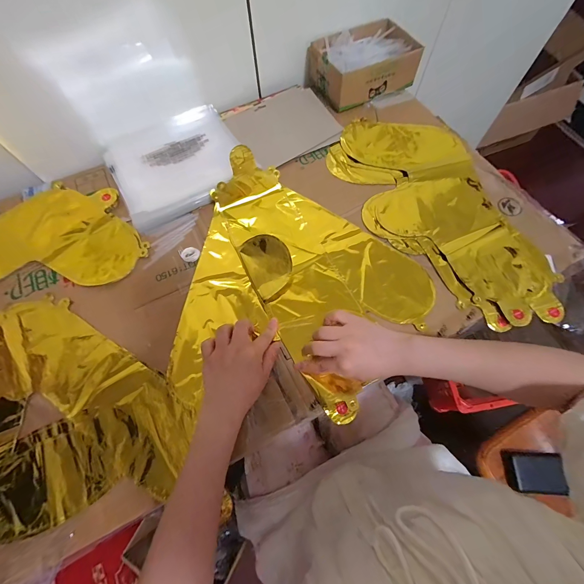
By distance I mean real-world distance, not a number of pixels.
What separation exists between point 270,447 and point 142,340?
0.266m

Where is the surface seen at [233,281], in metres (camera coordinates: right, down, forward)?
(-0.090, -0.016, 0.438)

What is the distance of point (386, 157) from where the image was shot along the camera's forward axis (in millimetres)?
525

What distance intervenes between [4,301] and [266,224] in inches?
16.95

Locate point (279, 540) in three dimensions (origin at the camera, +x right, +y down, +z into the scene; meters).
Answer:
(-0.018, 0.364, 0.416)

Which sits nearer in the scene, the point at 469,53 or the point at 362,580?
the point at 362,580

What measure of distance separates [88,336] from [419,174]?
58.9 centimetres

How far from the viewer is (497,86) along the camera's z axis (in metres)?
1.057

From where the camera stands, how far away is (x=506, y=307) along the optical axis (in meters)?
0.413

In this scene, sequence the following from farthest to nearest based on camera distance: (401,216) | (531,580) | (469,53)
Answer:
(469,53) → (401,216) → (531,580)

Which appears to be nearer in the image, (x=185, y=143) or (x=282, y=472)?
(x=282, y=472)

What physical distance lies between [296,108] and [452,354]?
55.9cm

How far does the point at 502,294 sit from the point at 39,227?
75.8cm

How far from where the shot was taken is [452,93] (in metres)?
1.149

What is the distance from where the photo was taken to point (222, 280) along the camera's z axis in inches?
17.20

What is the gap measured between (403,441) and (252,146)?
2.140ft

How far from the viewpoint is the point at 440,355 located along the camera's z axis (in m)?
0.338

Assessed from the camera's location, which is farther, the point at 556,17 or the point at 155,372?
the point at 556,17

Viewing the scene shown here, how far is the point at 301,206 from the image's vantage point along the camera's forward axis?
481 mm

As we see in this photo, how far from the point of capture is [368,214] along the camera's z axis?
471mm

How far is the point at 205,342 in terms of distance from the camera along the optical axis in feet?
1.194

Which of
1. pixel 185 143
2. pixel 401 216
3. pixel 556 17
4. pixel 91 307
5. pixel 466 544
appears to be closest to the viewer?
pixel 466 544

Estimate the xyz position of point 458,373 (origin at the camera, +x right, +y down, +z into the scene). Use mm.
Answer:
(196, 96, 335)
